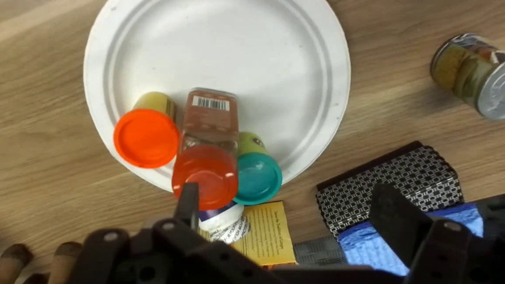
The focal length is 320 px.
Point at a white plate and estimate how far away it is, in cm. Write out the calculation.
Pixel: (281, 68)
Opposite edges: (84, 90), (349, 90)
Apparent size = 349 − 84 = 265 px
Physical size ≈ 21.8 cm
Distance = focal length × physical size ÷ apparent size = 320 × 21.8 ÷ 265 = 26.3 cm
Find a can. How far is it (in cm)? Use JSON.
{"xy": [470, 77], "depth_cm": 23.0}
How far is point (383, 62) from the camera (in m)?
0.273
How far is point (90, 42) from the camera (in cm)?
24.1
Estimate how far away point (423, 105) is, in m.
0.296
